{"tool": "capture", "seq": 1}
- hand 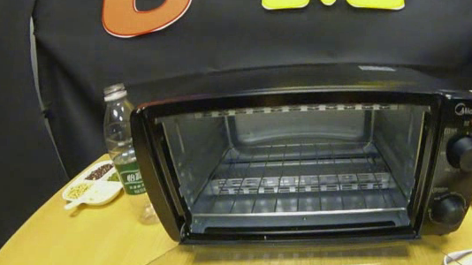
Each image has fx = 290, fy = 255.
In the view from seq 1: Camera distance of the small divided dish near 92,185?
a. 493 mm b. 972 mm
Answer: a. 493 mm
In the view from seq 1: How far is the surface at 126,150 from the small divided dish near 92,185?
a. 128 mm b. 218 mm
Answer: b. 218 mm
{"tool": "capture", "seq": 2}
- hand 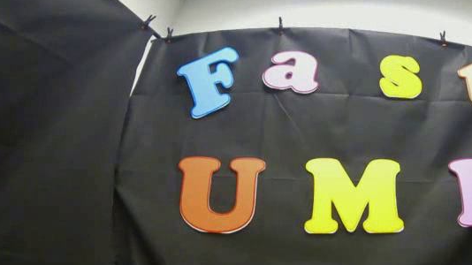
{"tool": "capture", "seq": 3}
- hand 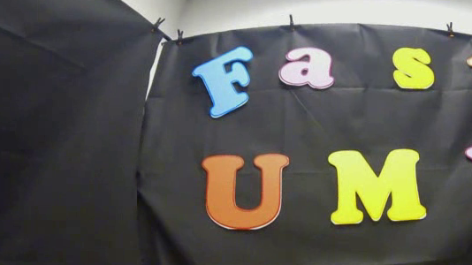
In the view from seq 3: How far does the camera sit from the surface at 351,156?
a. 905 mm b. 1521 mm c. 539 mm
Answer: a. 905 mm
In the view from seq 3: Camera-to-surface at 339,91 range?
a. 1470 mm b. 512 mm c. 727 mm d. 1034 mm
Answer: d. 1034 mm
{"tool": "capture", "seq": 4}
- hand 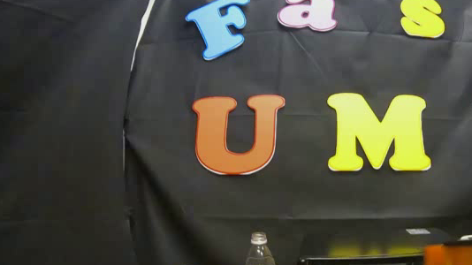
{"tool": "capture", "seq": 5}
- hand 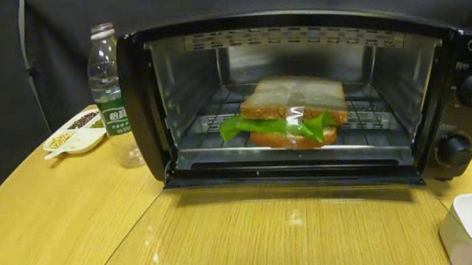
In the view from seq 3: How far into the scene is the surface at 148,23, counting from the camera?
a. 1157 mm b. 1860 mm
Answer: a. 1157 mm
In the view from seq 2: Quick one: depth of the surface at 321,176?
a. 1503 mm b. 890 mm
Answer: b. 890 mm
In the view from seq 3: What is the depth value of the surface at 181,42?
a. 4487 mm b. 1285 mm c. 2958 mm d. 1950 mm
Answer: b. 1285 mm
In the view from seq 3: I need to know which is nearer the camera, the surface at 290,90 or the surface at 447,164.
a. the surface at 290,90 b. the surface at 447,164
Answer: b. the surface at 447,164
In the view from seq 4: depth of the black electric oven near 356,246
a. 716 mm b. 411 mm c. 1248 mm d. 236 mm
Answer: b. 411 mm
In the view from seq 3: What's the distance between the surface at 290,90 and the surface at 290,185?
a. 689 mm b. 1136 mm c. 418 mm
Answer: c. 418 mm
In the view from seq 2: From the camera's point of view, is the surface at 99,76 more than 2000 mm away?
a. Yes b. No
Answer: b. No
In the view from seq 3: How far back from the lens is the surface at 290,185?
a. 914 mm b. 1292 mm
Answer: a. 914 mm
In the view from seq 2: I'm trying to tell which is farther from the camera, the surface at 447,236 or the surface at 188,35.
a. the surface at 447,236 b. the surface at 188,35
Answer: b. the surface at 188,35
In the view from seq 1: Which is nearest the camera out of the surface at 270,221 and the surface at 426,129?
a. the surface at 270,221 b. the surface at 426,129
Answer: b. the surface at 426,129
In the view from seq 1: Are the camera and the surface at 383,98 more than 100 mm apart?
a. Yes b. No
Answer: a. Yes
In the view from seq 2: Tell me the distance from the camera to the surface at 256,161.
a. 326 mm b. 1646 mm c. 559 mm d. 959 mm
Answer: d. 959 mm
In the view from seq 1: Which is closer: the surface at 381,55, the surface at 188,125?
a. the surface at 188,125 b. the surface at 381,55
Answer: a. the surface at 188,125
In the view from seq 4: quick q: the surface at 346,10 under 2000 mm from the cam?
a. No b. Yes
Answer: b. Yes
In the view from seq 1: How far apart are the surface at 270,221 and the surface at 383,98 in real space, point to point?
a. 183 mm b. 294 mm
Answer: a. 183 mm
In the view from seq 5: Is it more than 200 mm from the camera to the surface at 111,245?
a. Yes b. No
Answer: a. Yes
